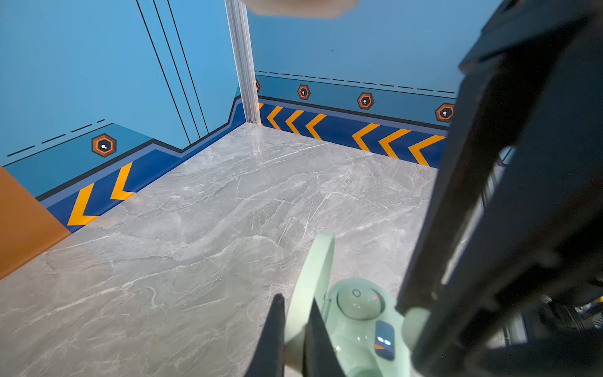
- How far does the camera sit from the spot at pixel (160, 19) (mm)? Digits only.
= 484
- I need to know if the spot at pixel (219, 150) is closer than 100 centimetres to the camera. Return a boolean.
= true
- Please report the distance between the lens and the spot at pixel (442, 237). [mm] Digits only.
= 66
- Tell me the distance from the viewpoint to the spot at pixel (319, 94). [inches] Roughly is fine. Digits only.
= 26
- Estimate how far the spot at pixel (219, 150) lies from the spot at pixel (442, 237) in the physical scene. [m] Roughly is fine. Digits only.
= 0.65
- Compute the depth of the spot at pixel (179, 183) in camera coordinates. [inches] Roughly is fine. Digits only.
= 21
